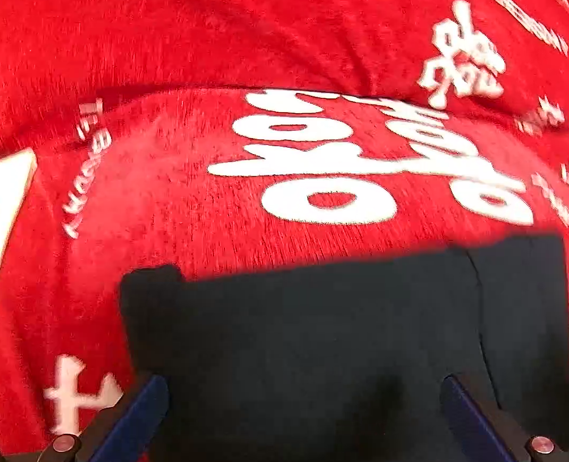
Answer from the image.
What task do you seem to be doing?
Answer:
Handling a dark garment, perhaps folding it.
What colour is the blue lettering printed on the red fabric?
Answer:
It's white, not blue.
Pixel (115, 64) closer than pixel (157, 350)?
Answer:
no
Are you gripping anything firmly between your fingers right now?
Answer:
No, your fingers look open over dark cloth.
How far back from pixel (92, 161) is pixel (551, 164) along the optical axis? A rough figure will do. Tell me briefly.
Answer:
Pixel (551, 164) is 15 centimetres farther back.
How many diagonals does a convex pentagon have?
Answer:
Five.
